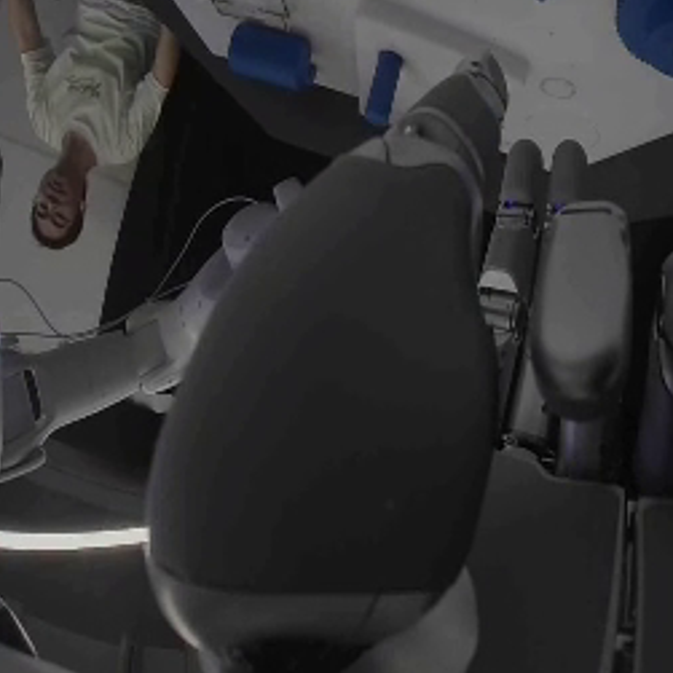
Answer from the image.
The spot at (x=175, y=186) has a depth from the camera of forty-nine inches.
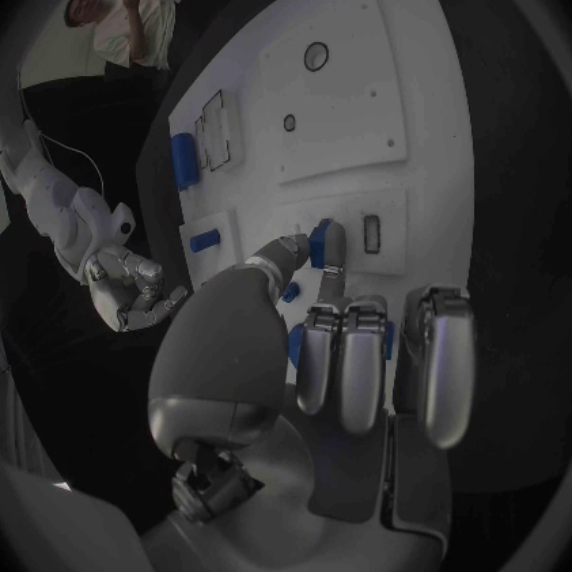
The spot at (x=443, y=152) has a depth from the camera of three inches.
